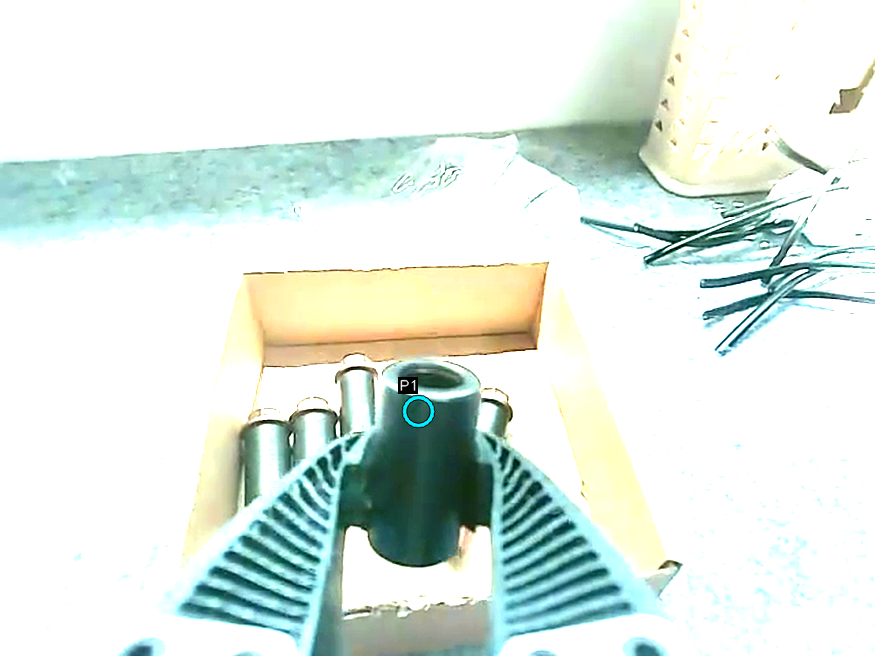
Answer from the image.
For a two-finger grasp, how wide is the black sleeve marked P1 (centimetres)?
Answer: 2 centimetres
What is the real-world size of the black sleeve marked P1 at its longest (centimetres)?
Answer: 4 centimetres
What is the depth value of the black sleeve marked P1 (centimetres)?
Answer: 11 centimetres
